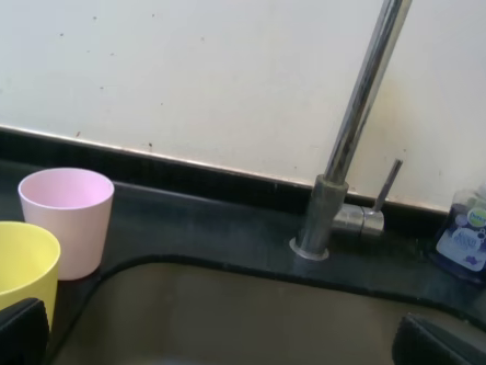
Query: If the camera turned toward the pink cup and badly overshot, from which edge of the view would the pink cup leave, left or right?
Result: right
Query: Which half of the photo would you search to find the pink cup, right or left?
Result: left
